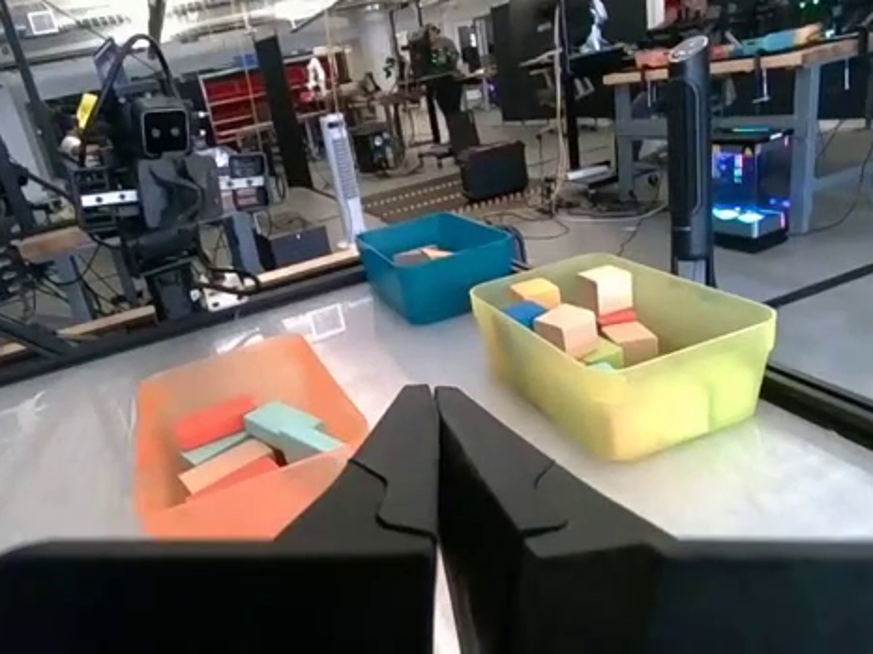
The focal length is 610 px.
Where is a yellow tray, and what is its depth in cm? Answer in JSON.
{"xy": [636, 409], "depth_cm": 34.4}
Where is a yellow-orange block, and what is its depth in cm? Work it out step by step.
Pixel: (564, 325)
Edges: (547, 312), (597, 344)
Size in the image = sqrt((597 - 547)^2 + (344 - 312)^2) = 59 px
Physical size: about 4.0 cm
Distance from the camera = focal length * physical size / size in the image = 610 * 4.0 / 59 = 41.4 cm
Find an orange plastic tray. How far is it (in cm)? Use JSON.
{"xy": [274, 371], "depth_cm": 47.7}
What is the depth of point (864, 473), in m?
0.314
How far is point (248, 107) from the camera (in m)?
3.693
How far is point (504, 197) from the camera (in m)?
4.224
